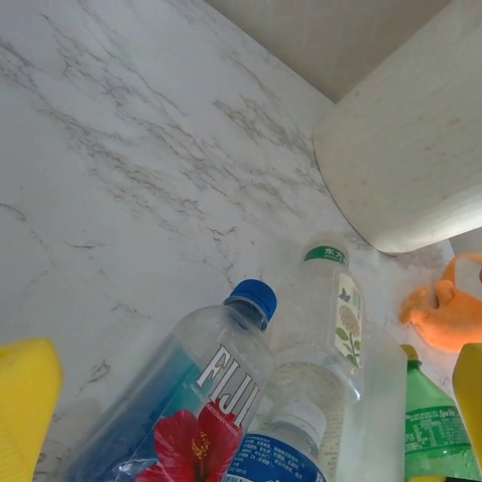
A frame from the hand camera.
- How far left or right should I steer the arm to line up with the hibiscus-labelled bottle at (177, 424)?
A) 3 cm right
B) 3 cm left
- B) 3 cm left
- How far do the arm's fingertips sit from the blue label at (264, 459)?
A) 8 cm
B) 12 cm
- B) 12 cm
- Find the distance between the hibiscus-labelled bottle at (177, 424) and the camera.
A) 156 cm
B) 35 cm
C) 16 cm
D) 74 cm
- C) 16 cm
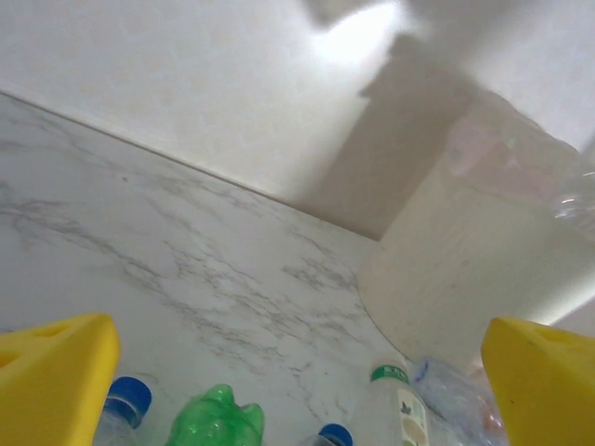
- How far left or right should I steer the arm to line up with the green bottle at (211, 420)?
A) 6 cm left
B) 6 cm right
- A) 6 cm left
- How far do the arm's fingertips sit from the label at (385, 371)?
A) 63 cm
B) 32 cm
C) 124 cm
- B) 32 cm
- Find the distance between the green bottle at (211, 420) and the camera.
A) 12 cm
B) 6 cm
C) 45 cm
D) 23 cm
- D) 23 cm
